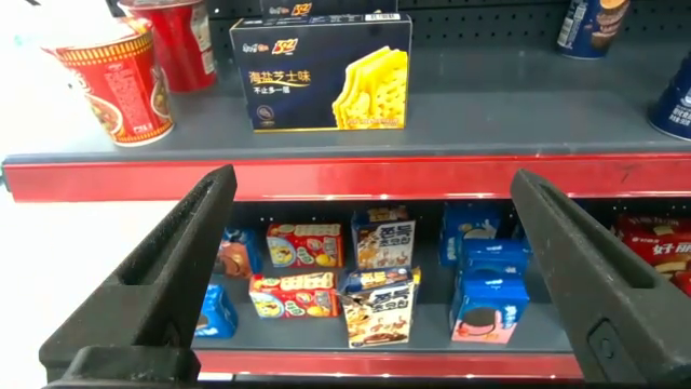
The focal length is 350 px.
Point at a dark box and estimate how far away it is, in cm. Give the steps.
Pixel: (320, 74)
Endpoints: (240, 74), (407, 70)
Size in pixels = √((407 − 240)² + (74 − 70)²) = 167 px
Physical size ≈ 16.7 cm
Depth = focal length × physical size / size in pixels = 350 × 16.7 / 167 = 35.0 cm
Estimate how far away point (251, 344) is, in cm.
64.4
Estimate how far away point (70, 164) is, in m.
0.40
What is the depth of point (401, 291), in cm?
54.5
